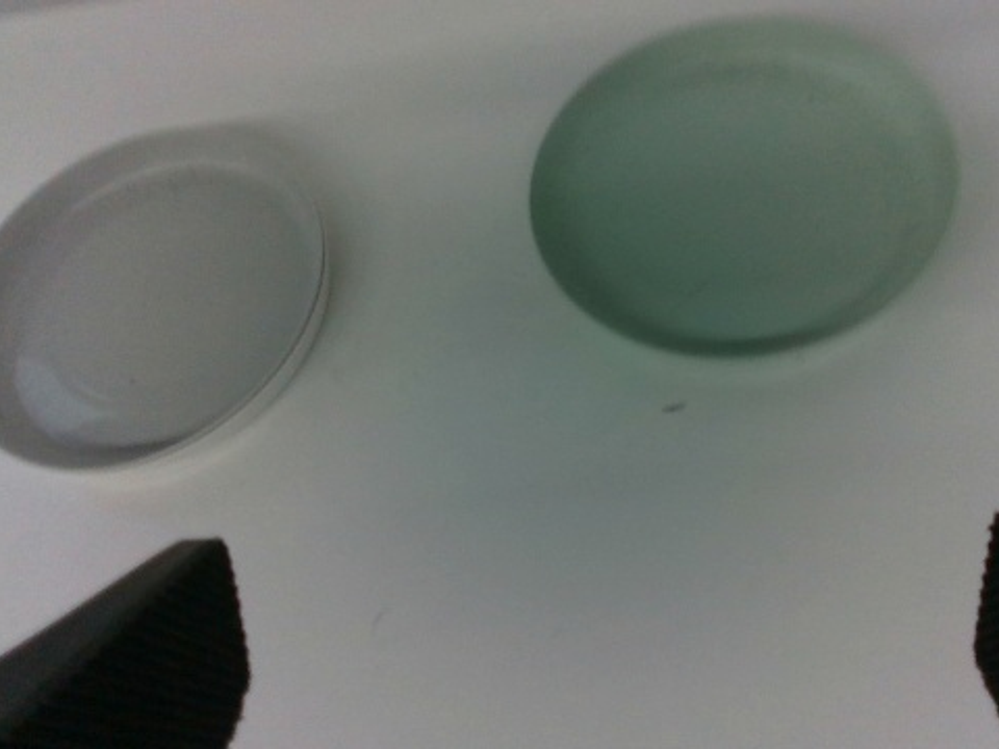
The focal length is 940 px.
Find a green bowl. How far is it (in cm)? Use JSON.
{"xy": [746, 186], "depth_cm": 43.3}
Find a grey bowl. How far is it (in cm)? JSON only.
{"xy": [142, 313], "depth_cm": 46.1}
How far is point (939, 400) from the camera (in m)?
0.38
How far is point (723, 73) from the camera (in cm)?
46.4
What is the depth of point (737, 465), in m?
0.38
